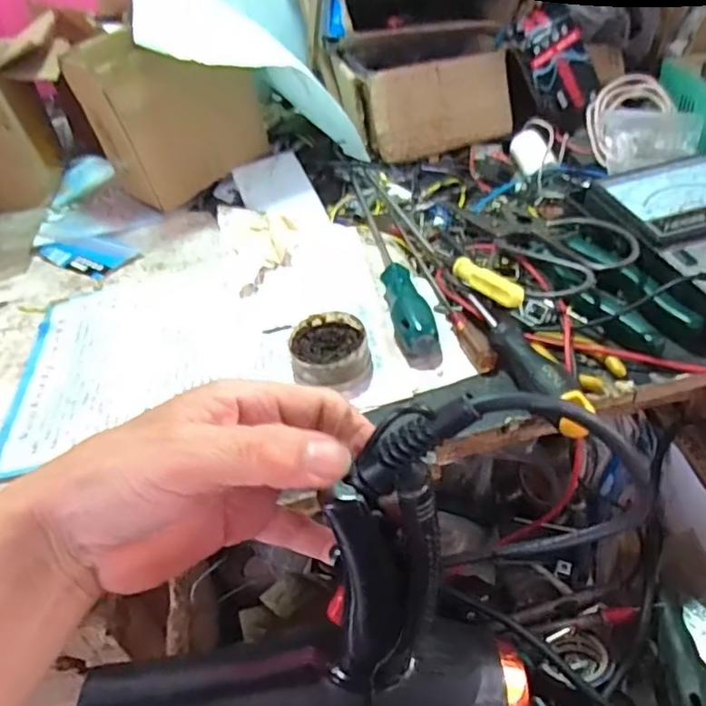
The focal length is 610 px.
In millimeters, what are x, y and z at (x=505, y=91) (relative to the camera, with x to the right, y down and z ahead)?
(151, -258, 606)

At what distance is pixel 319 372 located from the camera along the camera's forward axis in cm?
40.7

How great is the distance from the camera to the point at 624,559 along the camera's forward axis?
0.477 meters

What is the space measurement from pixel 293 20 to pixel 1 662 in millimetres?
823

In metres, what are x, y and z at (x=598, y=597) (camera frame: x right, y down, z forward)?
(0.183, 0.182, 0.458)

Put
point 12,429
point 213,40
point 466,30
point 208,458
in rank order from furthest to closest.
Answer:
point 466,30
point 213,40
point 12,429
point 208,458

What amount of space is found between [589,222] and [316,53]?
40.0 cm

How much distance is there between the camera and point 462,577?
467 millimetres

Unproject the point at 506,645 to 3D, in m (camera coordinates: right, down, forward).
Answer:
(0.085, 0.161, 0.338)

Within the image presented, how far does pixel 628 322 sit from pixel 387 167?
0.311 metres

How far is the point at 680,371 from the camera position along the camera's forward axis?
39.8 centimetres

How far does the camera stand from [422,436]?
0.234m

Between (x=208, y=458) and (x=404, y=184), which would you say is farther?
(x=404, y=184)

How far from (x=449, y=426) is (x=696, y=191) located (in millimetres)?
361

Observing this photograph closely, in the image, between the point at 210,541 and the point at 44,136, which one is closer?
the point at 210,541

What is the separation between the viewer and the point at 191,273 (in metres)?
0.553

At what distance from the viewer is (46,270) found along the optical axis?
59.0 centimetres

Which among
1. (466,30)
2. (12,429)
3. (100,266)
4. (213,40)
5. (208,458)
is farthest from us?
(466,30)

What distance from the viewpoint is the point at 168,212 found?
62.3cm

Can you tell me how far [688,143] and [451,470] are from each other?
356mm

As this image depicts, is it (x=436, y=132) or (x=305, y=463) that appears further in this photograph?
(x=436, y=132)

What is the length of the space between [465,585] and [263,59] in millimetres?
469

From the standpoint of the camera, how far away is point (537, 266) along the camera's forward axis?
0.470 meters
